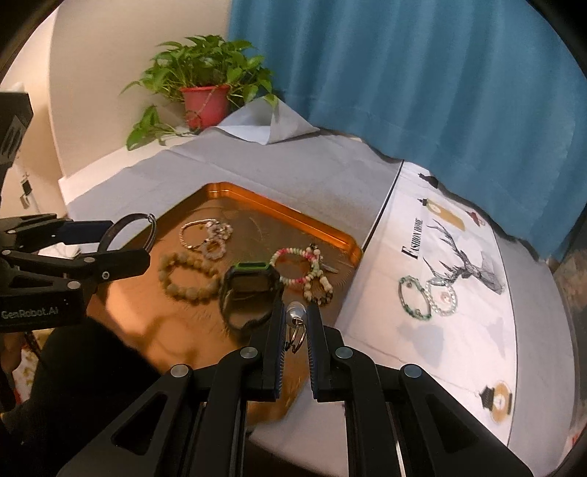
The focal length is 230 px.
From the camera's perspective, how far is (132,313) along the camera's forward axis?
0.18 meters

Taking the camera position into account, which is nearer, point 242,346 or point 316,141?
point 242,346

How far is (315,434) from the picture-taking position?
13.7 centimetres

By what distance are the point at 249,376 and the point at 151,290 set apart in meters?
0.20

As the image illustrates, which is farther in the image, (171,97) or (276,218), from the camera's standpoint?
(171,97)

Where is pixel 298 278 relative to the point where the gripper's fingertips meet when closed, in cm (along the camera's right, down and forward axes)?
(0.3, -0.2, 12.2)

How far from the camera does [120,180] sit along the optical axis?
34.7cm

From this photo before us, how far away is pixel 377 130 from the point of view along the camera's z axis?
1.781 feet

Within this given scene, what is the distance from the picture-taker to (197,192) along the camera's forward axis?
0.31 metres

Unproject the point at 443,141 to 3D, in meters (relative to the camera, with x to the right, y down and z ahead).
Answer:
(0.406, -0.291, 0.469)

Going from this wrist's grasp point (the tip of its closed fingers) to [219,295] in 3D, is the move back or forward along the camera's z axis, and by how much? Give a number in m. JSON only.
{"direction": "forward", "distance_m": 0.091}

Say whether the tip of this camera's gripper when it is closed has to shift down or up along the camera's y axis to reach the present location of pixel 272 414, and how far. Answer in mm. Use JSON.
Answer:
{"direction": "down", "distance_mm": 94}

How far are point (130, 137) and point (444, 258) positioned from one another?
31.45 inches

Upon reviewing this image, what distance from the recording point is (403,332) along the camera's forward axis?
8.50 inches

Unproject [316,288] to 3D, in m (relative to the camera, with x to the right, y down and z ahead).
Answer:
(0.023, 0.044, 0.243)

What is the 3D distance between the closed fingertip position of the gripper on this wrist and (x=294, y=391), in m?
0.08

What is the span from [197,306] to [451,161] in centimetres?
62.7

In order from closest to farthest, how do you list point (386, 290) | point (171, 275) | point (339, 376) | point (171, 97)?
point (339, 376) < point (171, 275) < point (386, 290) < point (171, 97)

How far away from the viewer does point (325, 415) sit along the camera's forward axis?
15.0 centimetres

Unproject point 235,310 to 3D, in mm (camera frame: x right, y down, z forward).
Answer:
(-58, 62, 209)

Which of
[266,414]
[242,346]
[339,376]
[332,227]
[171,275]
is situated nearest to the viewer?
[339,376]

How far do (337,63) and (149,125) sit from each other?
1.782ft

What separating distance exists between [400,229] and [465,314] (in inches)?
7.00

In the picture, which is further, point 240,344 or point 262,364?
point 240,344

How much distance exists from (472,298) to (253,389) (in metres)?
0.35

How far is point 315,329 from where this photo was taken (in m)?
0.10

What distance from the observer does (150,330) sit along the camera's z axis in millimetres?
178
